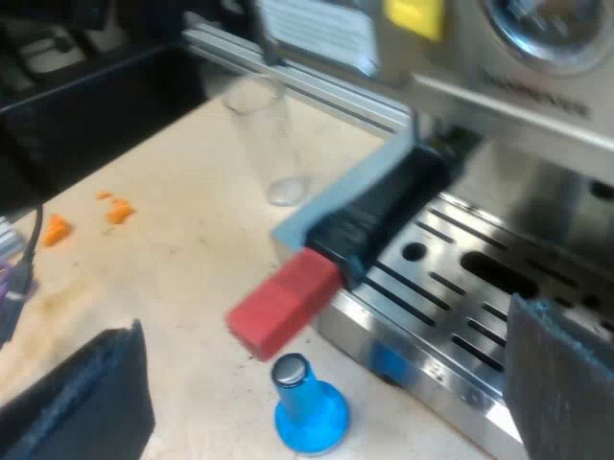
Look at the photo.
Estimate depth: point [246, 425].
About 0.404 m.
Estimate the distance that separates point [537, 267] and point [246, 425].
approx 0.223 m
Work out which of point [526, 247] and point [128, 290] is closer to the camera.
It looks like point [526, 247] is nearer.
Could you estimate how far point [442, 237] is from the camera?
0.422 m from the camera.
